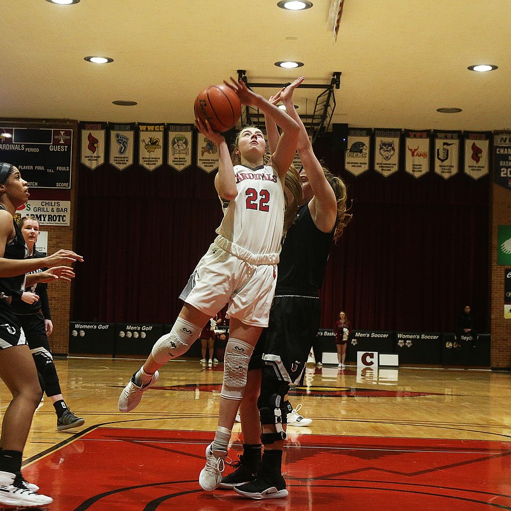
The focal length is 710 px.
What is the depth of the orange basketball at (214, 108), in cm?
343.8
